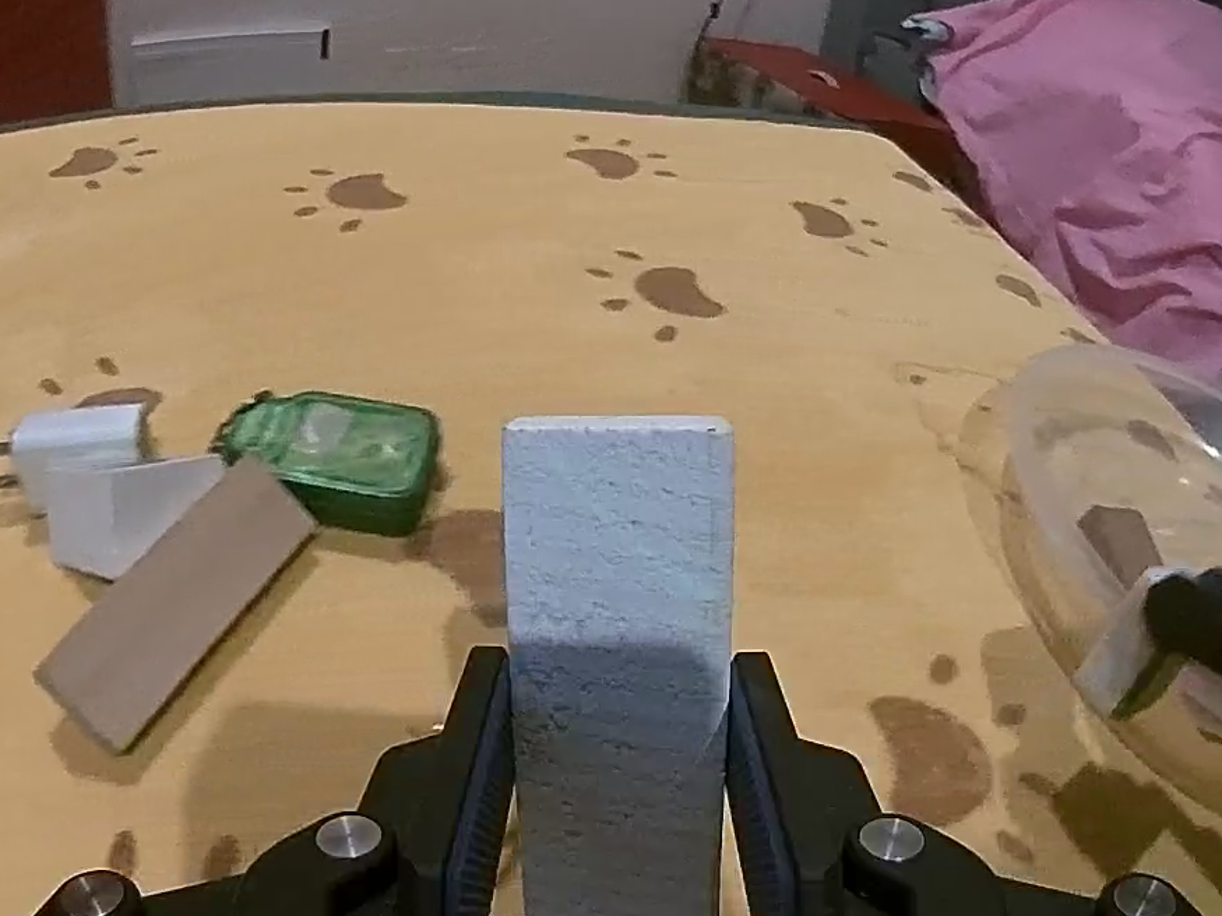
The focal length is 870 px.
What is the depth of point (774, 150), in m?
0.552
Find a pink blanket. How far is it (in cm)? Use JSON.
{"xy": [1172, 176], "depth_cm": 105.9}
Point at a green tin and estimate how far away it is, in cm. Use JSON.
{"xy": [334, 455], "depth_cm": 25.0}
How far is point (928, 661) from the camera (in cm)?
25.4
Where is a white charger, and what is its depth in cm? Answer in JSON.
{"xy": [76, 448], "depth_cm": 22.0}
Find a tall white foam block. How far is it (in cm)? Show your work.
Position in the image: (620, 595)
Edge pixels: (511, 700), (728, 700)
Size in pixels = 728 - 511 = 217 px
Physical size ≈ 2.8 cm
Depth = focal length · physical size / size in pixels = 870 · 2.8 / 217 = 11.2 cm
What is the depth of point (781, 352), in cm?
36.6
